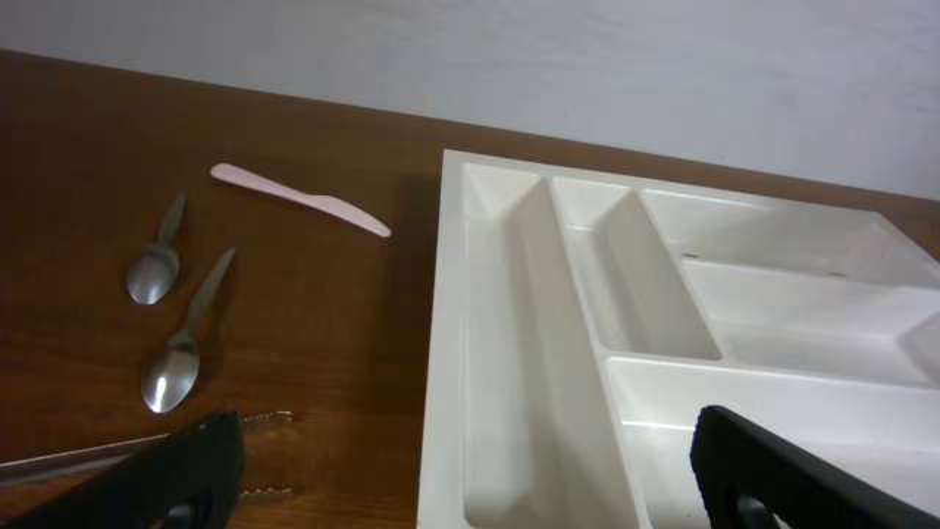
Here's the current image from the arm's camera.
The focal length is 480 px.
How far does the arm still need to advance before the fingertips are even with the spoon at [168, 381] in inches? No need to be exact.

5

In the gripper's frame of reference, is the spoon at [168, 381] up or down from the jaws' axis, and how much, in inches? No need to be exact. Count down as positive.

4

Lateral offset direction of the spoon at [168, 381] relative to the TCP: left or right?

left

